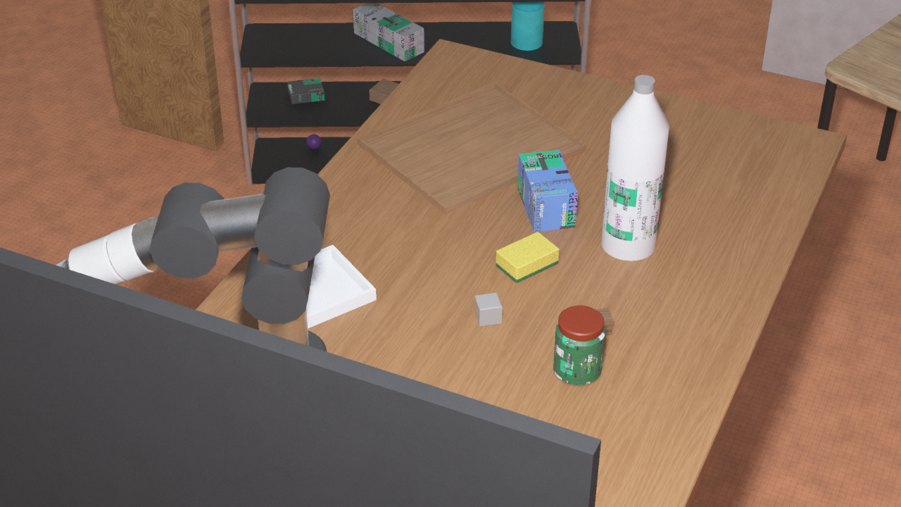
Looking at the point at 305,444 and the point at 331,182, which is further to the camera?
the point at 331,182

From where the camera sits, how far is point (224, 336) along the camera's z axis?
54.54 inches

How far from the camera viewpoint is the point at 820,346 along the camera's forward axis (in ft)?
11.630

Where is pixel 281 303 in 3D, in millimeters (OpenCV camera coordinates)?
(-231, 69, 2027)

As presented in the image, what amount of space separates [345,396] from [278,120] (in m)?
2.659

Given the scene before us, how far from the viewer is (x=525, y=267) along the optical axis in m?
2.320

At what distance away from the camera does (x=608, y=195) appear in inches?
91.67

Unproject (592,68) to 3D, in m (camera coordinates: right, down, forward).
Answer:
(0.433, -0.564, 4.523)

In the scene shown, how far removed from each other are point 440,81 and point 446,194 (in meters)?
0.364

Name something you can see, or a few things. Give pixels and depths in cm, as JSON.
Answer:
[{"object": "jar", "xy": [579, 345], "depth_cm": 209.5}, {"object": "box", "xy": [547, 191], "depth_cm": 240.0}]

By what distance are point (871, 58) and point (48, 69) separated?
241.2 cm

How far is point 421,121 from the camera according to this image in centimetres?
268.0

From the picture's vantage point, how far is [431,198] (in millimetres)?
2486

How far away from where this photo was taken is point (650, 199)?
90.74 inches

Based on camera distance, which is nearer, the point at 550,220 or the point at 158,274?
the point at 550,220

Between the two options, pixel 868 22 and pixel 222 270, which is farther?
pixel 868 22

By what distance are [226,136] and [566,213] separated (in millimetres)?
2008

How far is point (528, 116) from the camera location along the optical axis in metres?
2.694
